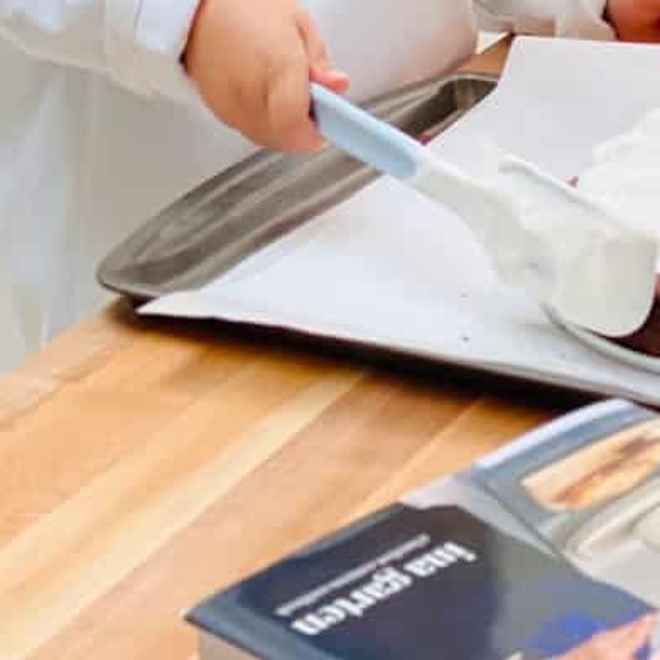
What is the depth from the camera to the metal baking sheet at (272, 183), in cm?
103.6
